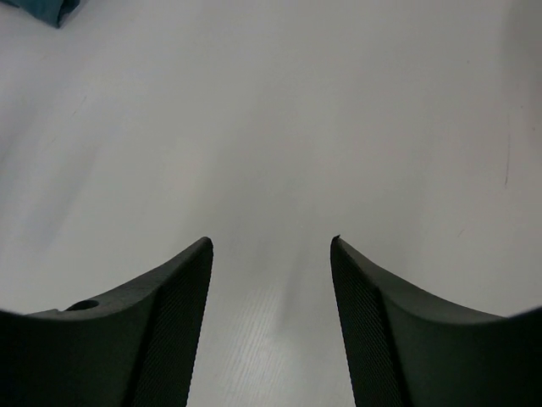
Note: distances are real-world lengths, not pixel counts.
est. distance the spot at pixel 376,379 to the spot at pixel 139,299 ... 6.2 centimetres
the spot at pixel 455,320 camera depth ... 6.1 centimetres
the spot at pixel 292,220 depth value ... 38.8 centimetres
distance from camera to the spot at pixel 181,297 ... 10.0 centimetres
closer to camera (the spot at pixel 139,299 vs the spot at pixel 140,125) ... the spot at pixel 139,299
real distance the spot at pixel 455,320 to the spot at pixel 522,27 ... 56.0 centimetres
